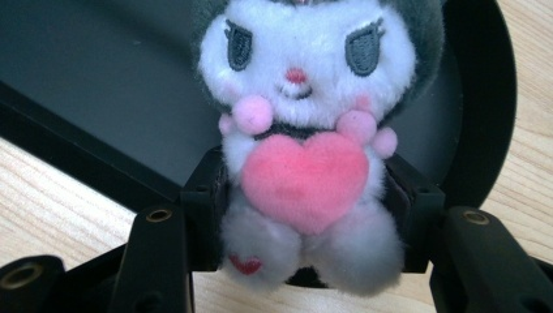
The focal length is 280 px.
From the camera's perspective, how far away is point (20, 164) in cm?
13.2

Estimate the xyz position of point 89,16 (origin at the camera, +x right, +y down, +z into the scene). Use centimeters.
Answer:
(-8.7, -6.5, 13.1)

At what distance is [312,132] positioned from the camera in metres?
0.07

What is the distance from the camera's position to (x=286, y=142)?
0.06 metres

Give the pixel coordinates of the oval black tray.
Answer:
(98, 98)

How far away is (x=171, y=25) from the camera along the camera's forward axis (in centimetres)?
13.3

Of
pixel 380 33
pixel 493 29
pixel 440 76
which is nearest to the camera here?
pixel 380 33

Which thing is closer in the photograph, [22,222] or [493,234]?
[493,234]

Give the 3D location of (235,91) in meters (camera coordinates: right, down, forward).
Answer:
(-0.009, -0.015, 0.066)

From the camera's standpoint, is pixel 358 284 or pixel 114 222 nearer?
pixel 358 284

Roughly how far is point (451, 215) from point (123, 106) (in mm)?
137

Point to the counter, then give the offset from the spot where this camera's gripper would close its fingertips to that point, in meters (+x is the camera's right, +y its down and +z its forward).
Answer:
(52, 196), offset (-0.115, 0.012, 0.021)

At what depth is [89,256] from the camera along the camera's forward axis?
5.30 inches

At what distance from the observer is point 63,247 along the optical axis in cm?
13.4

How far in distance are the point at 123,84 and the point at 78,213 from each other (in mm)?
65

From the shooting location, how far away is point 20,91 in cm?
13.0

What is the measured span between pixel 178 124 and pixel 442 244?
0.378 feet

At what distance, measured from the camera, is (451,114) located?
142mm
